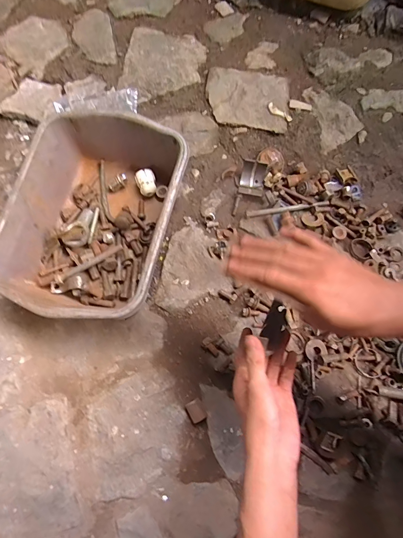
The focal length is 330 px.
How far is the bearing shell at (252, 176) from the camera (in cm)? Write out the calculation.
Endpoints: (256, 160), (248, 195)
True size ≈ 6.9 cm
Apparent size = √((256 - 248)² + (195 - 160)²) = 36 px
Depth = focal length × true size / apparent size = 330 × 6.9 / 36 = 63.2 cm
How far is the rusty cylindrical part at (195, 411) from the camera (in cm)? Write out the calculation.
Endpoints: (191, 401), (201, 422)
True size ≈ 3.7 cm
Apparent size = √((201 - 191)² + (422 - 401)²) = 23 px
Depth = focal length × true size / apparent size = 330 × 3.7 / 23 = 53.1 cm
